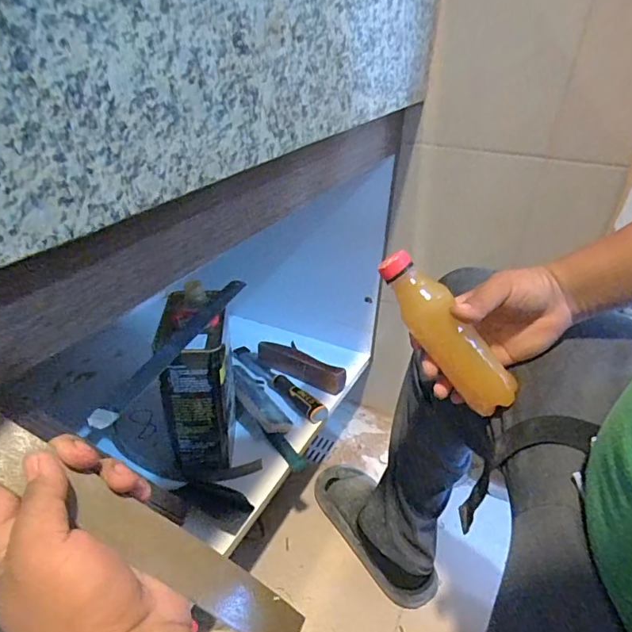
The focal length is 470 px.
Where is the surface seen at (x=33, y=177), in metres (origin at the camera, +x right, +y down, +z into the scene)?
(-0.135, -0.065, 0.226)

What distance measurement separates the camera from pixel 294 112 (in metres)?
0.43

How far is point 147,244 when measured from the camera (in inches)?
13.48

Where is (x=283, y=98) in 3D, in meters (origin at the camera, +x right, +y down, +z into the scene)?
(-0.028, -0.177, 0.409)

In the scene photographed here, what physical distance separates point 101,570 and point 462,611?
71.2cm

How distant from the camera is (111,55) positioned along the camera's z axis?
0.824 feet

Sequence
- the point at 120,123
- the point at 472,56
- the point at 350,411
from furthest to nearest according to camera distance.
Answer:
the point at 350,411 → the point at 472,56 → the point at 120,123

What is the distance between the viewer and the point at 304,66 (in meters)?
0.42

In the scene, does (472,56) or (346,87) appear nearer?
(346,87)

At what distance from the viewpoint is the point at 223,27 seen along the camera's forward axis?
0.32 metres

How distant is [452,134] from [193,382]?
1.809 ft

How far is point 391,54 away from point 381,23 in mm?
53

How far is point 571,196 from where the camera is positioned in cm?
74.0

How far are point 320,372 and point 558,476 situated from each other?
1.962ft

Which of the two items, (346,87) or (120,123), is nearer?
(120,123)

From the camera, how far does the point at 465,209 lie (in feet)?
2.63

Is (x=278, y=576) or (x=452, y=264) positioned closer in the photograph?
(x=278, y=576)

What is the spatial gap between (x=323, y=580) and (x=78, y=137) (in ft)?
2.40

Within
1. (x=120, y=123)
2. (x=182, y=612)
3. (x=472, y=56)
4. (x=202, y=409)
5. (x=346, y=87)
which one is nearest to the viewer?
(x=182, y=612)

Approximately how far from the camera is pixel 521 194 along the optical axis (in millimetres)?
763

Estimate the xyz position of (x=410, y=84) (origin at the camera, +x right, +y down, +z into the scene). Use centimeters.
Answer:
(12.9, -31.4, 68.9)

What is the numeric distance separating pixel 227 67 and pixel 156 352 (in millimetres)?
353

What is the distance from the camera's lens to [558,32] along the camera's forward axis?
2.217ft
